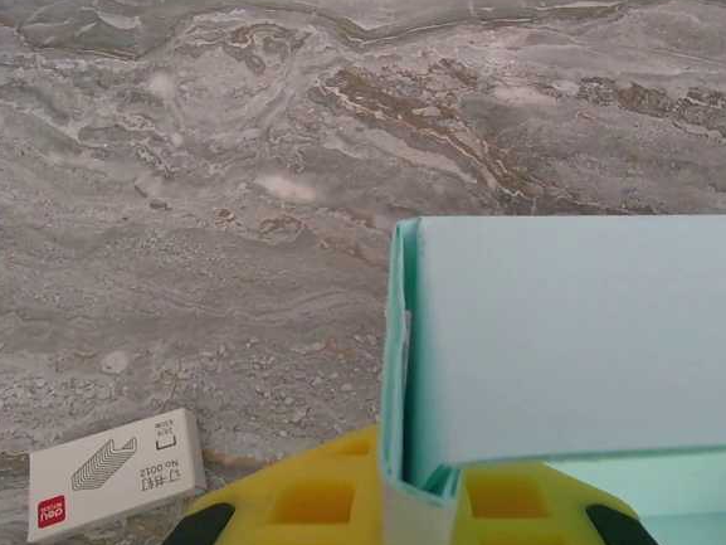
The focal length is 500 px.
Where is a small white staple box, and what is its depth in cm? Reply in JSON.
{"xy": [113, 473], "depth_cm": 17.5}
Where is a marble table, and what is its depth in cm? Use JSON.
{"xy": [245, 155], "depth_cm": 27.0}
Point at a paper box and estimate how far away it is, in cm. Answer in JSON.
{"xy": [598, 331], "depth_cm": 5.8}
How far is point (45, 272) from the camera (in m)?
0.229
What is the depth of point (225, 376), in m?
0.210
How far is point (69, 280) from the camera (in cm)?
22.7
